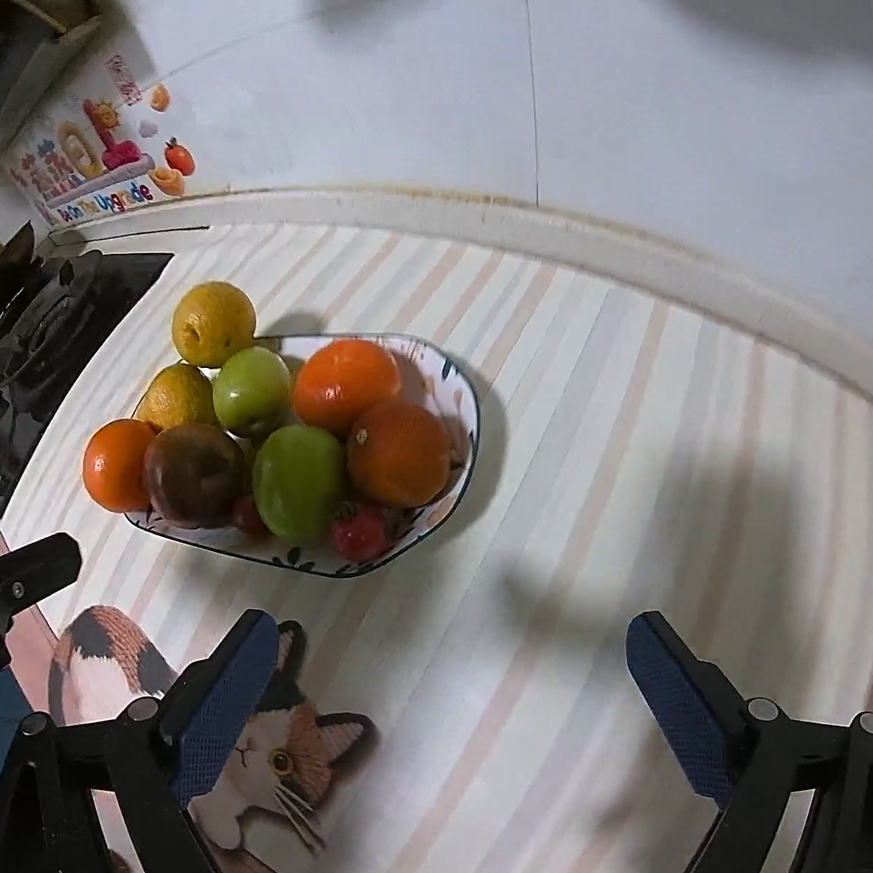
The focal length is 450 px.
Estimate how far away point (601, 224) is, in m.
0.28
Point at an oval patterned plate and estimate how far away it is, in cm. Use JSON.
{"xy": [431, 379], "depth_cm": 27.0}
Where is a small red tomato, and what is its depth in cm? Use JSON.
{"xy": [359, 525], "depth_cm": 21.1}
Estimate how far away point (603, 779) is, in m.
0.19
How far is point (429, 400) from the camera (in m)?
0.27
